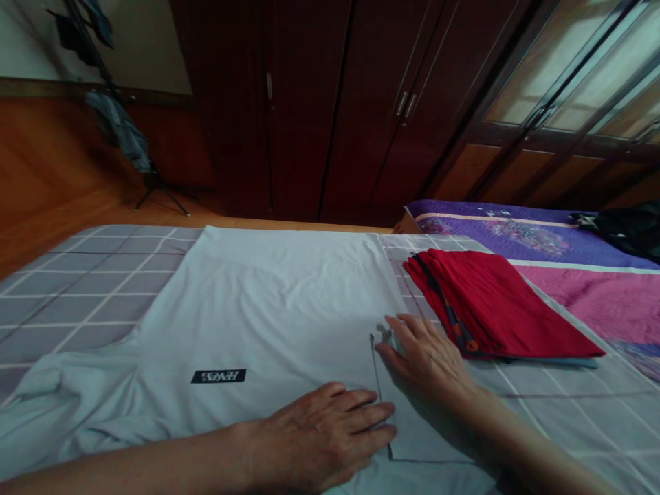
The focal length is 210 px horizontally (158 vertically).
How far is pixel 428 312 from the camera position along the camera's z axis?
0.39 meters

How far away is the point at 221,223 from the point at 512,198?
7.451 feet

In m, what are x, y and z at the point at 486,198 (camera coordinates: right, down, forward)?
(1.160, -0.485, 1.600)

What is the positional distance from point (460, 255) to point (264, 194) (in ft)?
4.74

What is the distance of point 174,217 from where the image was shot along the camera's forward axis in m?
1.71

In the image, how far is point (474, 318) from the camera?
33.6cm

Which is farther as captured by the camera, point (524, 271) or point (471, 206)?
point (471, 206)

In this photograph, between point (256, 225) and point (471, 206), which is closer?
point (471, 206)

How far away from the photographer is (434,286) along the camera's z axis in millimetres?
418

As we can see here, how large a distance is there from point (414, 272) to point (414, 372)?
0.25 m

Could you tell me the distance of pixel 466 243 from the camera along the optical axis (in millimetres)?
617

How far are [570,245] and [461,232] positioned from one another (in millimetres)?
548

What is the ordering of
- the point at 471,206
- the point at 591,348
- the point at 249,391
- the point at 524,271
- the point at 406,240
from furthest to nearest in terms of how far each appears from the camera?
the point at 471,206 → the point at 524,271 → the point at 406,240 → the point at 591,348 → the point at 249,391

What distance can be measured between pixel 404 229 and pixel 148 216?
1915mm

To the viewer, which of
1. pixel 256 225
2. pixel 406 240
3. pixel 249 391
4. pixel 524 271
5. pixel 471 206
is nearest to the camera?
pixel 249 391

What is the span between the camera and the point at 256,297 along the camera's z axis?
0.37 meters

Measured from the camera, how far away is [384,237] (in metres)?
0.57

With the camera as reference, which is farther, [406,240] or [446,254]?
[406,240]

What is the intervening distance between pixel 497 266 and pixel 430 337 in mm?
300

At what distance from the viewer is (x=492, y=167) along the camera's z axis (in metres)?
1.41

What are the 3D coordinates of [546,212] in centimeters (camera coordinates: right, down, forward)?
(125.2, -27.0, 125.4)

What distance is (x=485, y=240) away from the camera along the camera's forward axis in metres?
0.96

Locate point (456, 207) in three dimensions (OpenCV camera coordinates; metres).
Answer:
(0.706, -0.295, 1.201)
